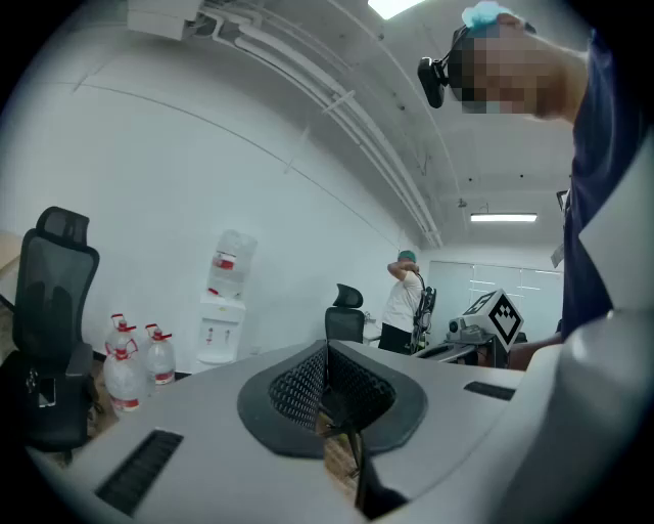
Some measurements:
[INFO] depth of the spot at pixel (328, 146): 1.68 m
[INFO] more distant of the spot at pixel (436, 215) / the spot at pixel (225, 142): the spot at pixel (436, 215)
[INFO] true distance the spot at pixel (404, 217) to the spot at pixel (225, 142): 3.34 m
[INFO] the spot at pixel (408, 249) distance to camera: 3.31 m
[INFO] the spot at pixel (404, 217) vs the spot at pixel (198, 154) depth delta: 2.24 m
